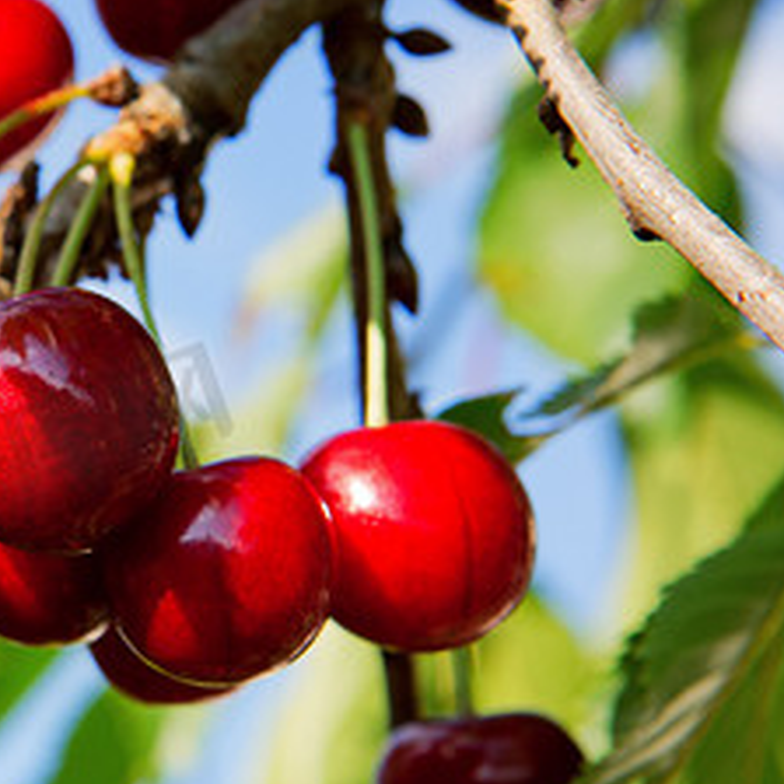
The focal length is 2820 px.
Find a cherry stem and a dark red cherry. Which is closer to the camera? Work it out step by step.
Cherry stem: pixel (141, 271), depth ≈ 27.9 cm
Dark red cherry: pixel (50, 418), depth ≈ 24.7 cm
Comparison: 24.7 < 27.9
Closer: dark red cherry
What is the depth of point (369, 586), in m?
0.27
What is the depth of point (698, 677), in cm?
30.6
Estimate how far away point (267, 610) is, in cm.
25.4
